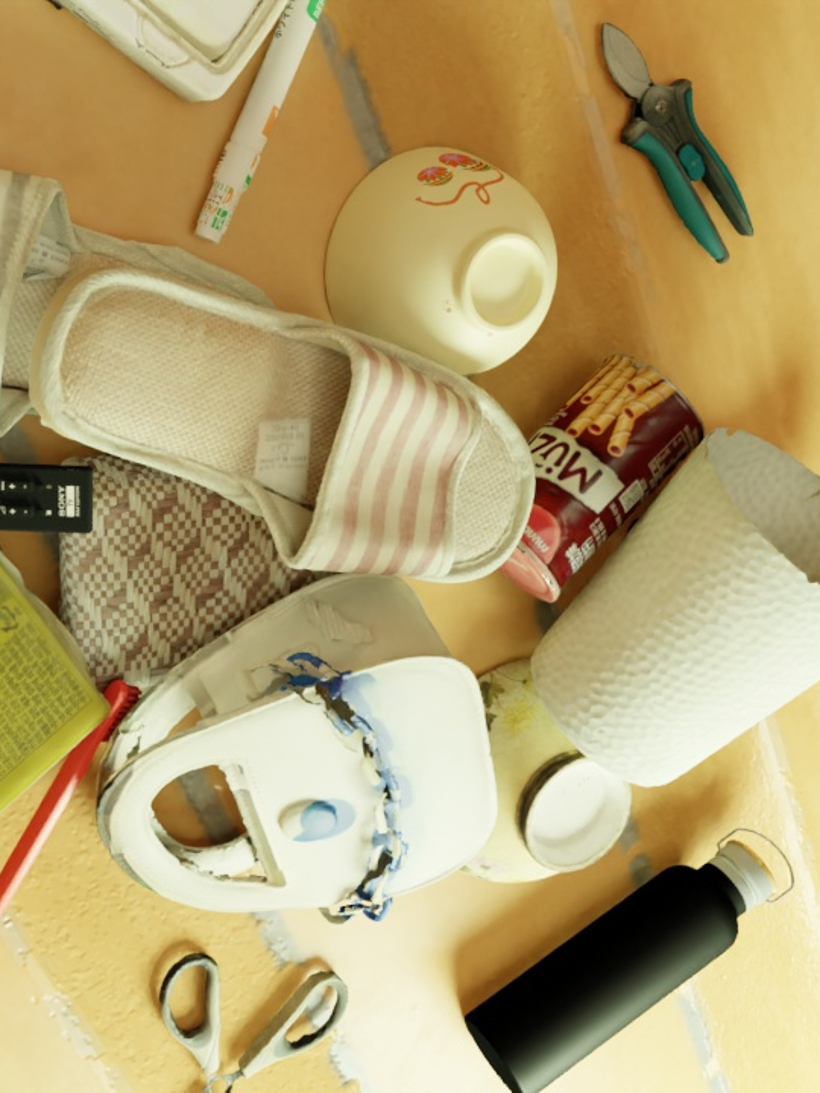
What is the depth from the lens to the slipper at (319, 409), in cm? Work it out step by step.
Edge pixels: (33, 354), (527, 517)
True size across the view ≈ 23.6 cm
Size in pixels = √((527 - 33)² + (517 - 354)²) = 520 px
Focal length ≈ 1390 px
Depth = focal length × true size / size in pixels = 1390 × 23.6 / 520 = 63.1 cm
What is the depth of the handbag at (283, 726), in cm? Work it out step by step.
Edge pixels: (106, 761), (493, 761)
True size across the view ≈ 19.5 cm
Size in pixels = 493 - 106 = 387 px
Depth = focal length × true size / size in pixels = 1390 × 19.5 / 387 = 70.0 cm
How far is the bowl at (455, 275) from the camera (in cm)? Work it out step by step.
Edge pixels: (337, 213), (552, 302)
True size across the view ≈ 11.4 cm
Size in pixels = √((552 - 337)² + (302 - 213)²) = 233 px
Depth = focal length × true size / size in pixels = 1390 × 11.4 / 233 = 68.0 cm
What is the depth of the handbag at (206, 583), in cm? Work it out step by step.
Edge pixels: (59, 574), (324, 574)
True size across the view ≈ 13.3 cm
Size in pixels = 324 - 59 = 265 px
Depth = focal length × true size / size in pixels = 1390 × 13.3 / 265 = 69.8 cm
